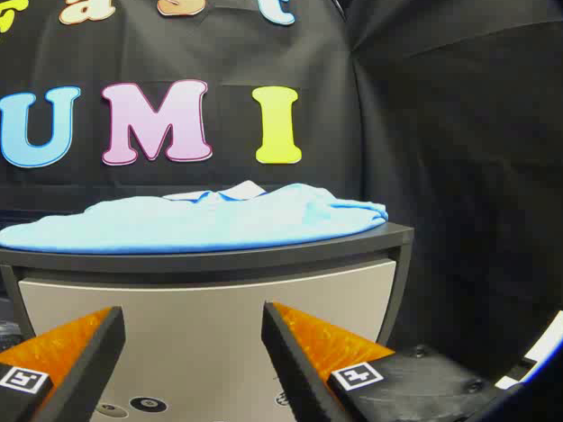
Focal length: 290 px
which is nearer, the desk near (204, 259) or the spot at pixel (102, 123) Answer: The desk near (204, 259).
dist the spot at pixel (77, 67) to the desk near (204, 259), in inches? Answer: Approximately 38.5 in.
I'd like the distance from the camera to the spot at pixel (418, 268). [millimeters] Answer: Approximately 898 mm.
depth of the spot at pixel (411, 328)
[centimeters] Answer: Approximately 89.5 cm.
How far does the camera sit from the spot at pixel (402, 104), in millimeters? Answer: Approximately 877 mm.
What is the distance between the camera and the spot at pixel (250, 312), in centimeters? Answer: Approximately 25.4 cm.
